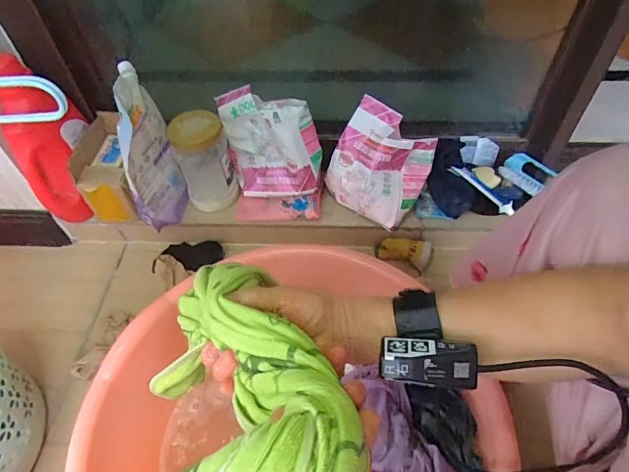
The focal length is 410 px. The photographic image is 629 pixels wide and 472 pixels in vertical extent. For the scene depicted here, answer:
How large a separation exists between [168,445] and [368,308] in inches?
16.46

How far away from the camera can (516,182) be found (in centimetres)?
79.7

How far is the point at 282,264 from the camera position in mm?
620

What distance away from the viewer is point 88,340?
74.7cm

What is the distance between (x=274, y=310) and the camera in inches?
13.72

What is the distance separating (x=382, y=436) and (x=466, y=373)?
0.21 meters

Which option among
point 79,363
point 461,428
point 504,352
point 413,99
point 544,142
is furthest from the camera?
point 413,99

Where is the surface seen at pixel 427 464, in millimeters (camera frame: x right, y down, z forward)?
(121, 245, 444)

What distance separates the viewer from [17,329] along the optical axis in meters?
0.77

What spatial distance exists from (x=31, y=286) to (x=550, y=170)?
1061 mm

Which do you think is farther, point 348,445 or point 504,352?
point 504,352

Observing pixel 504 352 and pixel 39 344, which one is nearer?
pixel 504 352

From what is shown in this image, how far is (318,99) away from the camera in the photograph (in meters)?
1.26

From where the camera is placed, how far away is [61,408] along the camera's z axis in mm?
672

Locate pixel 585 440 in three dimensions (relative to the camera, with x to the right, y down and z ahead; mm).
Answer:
(234, 177, 358)

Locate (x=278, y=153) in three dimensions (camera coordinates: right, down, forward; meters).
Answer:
(-0.068, -0.154, 0.771)

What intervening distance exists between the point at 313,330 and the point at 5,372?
49.8 centimetres

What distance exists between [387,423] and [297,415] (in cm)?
27.3

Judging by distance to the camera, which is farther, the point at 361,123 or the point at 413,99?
the point at 413,99

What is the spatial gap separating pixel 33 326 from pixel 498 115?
1.19 m

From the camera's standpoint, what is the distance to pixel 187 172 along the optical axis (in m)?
0.77

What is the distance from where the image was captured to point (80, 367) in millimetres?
697

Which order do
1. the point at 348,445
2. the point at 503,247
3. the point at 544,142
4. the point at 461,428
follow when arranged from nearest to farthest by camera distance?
the point at 348,445, the point at 461,428, the point at 503,247, the point at 544,142
